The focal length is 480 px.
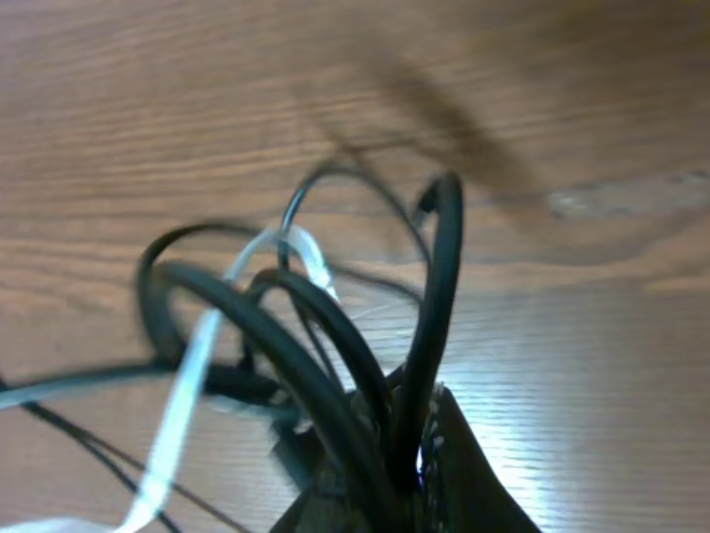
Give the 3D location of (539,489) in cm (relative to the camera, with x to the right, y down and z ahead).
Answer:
(9.7, 11.8, 24.5)

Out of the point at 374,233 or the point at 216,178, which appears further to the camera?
the point at 216,178

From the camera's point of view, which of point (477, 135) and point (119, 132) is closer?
point (477, 135)

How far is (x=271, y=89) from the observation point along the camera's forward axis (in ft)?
0.888

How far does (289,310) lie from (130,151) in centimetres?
14.0

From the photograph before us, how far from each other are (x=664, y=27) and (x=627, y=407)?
7.10 inches

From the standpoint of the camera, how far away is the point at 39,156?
328 millimetres

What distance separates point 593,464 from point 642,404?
0.040 meters

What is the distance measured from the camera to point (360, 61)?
25.3cm

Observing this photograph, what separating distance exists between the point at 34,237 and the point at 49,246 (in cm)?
1.3

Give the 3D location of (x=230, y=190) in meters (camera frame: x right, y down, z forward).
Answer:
(-0.072, -0.044, 0.286)

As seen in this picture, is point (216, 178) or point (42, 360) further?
point (42, 360)

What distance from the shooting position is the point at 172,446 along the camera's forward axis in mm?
319

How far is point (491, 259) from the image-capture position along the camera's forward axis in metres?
0.241

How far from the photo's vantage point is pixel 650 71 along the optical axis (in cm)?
20.9

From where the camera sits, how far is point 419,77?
0.799 feet

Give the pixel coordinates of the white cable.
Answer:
(190, 388)

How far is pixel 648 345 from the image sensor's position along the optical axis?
22.1 cm
